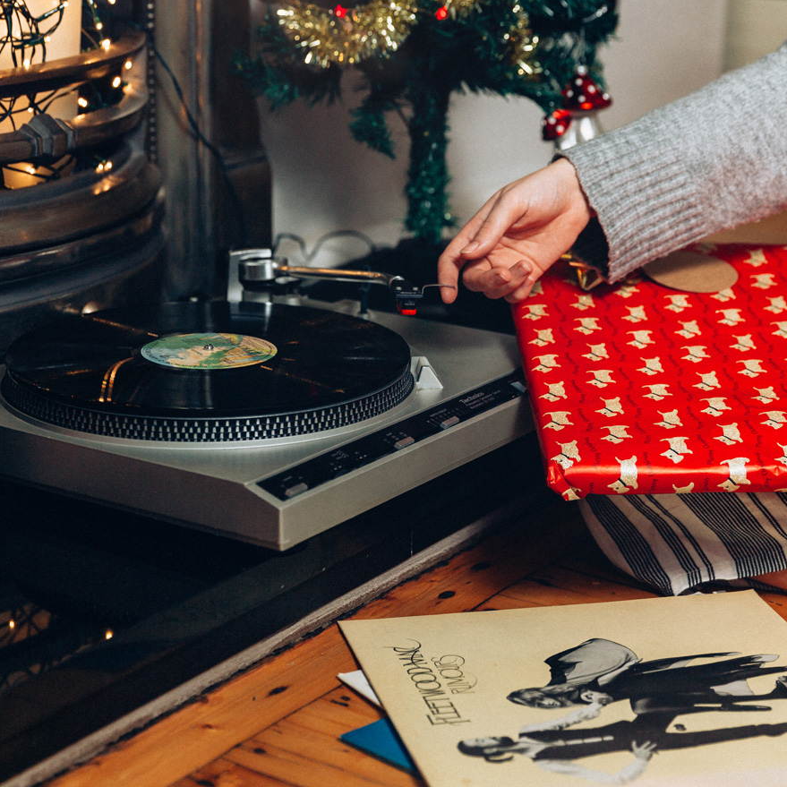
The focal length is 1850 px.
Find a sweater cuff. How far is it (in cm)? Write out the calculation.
Pixel: (637, 197)
Edge pixels: (603, 135), (669, 252)
Size in the image = sqrt((669 - 603)**2 + (252 - 135)**2) = 134 px
True size ~ 10.3 cm
Depth = focal length * true size / size in the image = 1850 * 10.3 / 134 = 142.2 cm
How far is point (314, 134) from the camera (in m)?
2.216
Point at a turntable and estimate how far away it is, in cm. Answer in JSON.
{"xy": [251, 407], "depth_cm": 121.1}
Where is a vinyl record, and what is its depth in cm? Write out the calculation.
Pixel: (208, 371)
Edge pixels: (6, 375), (409, 367)
Size in the image = sqrt((409 - 6)**2 + (375 - 367)**2) = 403 px
True size ~ 28.1 cm
Depth = focal length * true size / size in the image = 1850 * 28.1 / 403 = 129.0 cm
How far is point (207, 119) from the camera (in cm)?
184.1
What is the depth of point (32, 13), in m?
1.512
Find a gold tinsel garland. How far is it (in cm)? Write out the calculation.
Pixel: (397, 18)
Edge pixels: (282, 29), (521, 7)
Size in the image = sqrt((521 - 282)**2 + (29 - 7)**2) = 240 px
True size ~ 22.8 cm
Depth = focal length * true size / size in the image = 1850 * 22.8 / 240 = 175.8 cm
